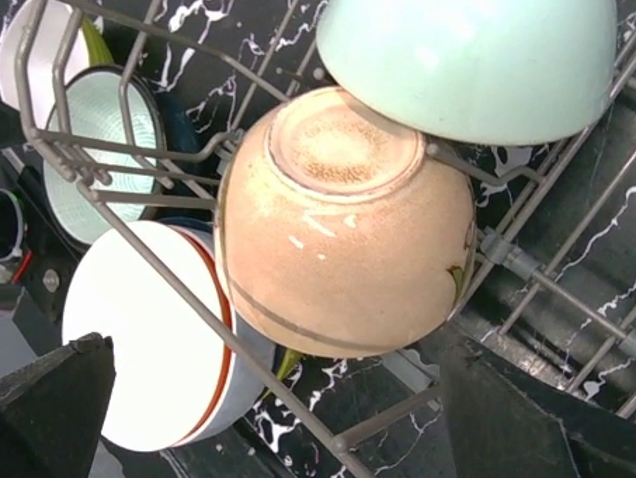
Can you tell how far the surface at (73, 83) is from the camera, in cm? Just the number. 40.0
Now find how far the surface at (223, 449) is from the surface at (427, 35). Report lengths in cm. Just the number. 32.9
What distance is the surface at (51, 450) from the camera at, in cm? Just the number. 10.8
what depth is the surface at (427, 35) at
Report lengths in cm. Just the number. 20.9
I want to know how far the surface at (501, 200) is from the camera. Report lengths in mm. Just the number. 324
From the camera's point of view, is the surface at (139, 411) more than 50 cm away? Nope
